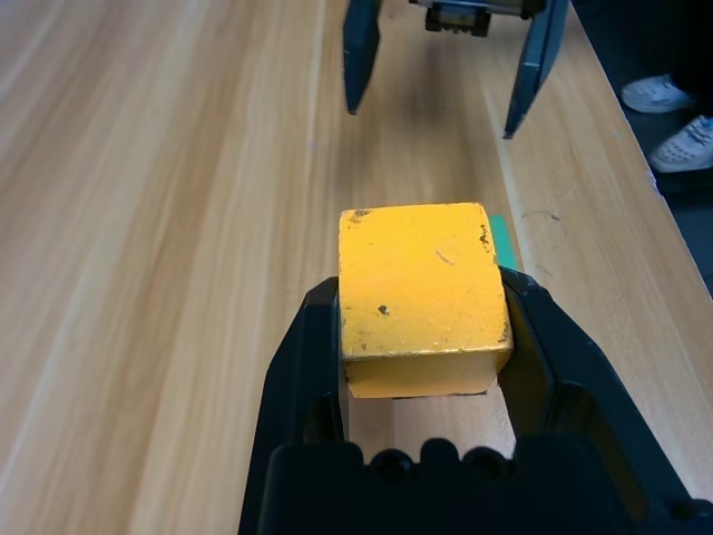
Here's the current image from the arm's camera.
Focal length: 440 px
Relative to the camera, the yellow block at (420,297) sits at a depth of 10.7 centimetres.
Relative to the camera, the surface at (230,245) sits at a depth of 30.6 centimetres.
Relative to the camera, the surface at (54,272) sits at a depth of 32.1 centimetres.
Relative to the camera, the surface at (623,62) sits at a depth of 133.1 centimetres.
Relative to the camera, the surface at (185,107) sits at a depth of 39.5 centimetres.
